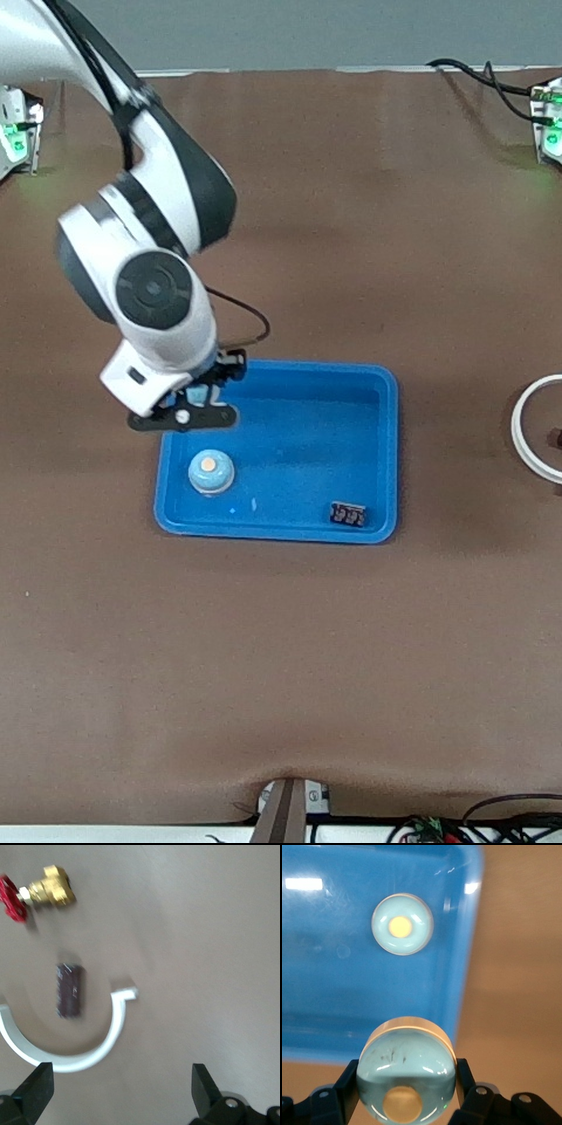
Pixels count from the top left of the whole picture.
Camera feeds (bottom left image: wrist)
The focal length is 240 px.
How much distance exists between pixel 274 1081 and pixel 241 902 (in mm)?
219

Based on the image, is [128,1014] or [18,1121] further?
[128,1014]

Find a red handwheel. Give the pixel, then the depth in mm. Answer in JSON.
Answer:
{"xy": [18, 910], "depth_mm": 258}

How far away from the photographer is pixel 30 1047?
311 millimetres

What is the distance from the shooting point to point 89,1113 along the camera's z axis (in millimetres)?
327

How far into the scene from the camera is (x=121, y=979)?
0.29 metres

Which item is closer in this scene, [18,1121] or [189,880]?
[18,1121]

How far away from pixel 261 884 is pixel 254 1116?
0.24 m

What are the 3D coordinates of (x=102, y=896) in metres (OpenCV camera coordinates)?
(-0.043, -0.103, 0.275)

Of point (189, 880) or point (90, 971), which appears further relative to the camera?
point (90, 971)

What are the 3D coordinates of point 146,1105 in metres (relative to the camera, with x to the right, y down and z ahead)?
(0.009, 0.162, 0.314)

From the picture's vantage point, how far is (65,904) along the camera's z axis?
0.922 ft

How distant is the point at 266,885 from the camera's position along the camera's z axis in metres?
0.25

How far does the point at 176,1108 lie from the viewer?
0.31m

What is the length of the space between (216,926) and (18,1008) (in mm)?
270

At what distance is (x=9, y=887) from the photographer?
0.25 metres

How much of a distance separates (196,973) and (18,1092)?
21.7 cm

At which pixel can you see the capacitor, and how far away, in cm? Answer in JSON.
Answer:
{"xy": [69, 990], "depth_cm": 27.5}

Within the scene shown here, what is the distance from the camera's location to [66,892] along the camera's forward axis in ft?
0.86
